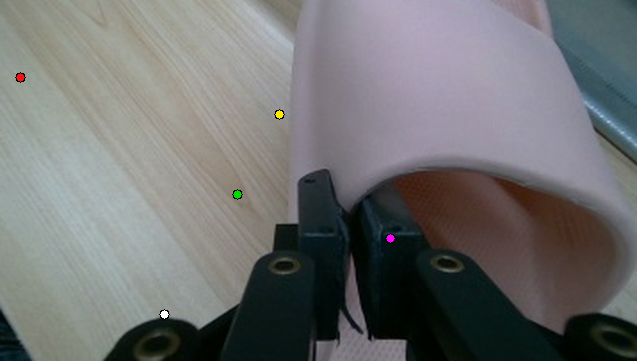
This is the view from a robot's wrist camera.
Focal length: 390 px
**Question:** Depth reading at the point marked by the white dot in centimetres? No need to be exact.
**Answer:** 18 centimetres

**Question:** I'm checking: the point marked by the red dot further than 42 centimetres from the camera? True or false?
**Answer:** false

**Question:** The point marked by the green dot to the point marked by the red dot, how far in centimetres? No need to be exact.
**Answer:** 15 centimetres

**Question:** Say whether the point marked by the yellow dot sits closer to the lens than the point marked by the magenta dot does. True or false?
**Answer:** false

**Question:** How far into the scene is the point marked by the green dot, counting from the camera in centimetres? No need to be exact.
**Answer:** 20 centimetres

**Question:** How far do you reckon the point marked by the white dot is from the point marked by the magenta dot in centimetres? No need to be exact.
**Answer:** 15 centimetres

